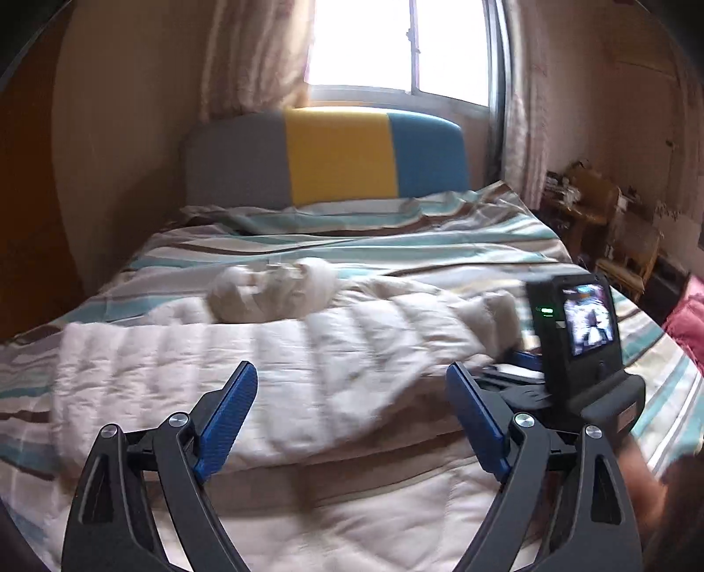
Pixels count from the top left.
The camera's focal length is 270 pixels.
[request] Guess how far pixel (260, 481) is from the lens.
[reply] 6in.
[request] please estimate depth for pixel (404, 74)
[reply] 40in.
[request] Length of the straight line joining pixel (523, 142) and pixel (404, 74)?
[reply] 28in.
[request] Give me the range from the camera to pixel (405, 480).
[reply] 6in.
